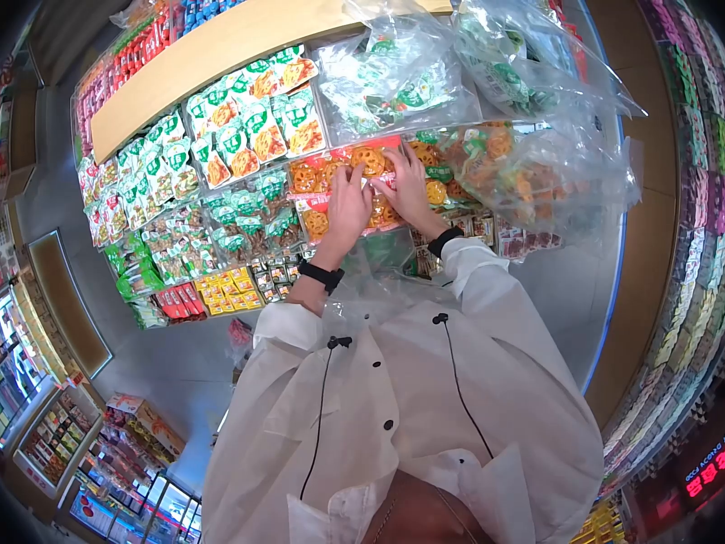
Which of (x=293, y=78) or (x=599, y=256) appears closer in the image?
(x=293, y=78)

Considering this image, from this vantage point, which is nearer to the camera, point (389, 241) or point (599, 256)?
point (389, 241)

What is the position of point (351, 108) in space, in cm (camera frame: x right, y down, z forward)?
(-2.0, -27.5, 41.0)

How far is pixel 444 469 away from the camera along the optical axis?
0.534 ft

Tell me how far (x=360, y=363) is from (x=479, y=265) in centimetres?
24.0

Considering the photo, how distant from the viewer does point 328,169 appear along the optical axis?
0.57 meters

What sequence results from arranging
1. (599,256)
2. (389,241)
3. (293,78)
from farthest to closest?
1. (599,256)
2. (389,241)
3. (293,78)

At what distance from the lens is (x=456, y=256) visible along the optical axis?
45.2 cm

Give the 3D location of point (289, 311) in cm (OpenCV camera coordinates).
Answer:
(-10.6, 5.7, 39.5)

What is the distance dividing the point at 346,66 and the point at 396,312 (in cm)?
44.6

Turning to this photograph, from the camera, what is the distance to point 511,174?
450 millimetres

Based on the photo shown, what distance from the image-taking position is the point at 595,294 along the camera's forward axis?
1.47 m

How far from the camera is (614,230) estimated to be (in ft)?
4.13

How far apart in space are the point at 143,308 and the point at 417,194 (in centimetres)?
123.8

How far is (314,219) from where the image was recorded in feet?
2.05

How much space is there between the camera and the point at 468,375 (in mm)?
272

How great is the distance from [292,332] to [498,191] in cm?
44.9

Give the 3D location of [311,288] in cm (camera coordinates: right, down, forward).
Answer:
(-8.1, 2.6, 43.2)

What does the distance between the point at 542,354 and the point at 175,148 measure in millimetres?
702

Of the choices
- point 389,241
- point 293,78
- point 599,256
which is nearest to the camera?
point 293,78

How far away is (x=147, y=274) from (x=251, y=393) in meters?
0.79

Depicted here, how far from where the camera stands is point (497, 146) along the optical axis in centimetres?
43.8
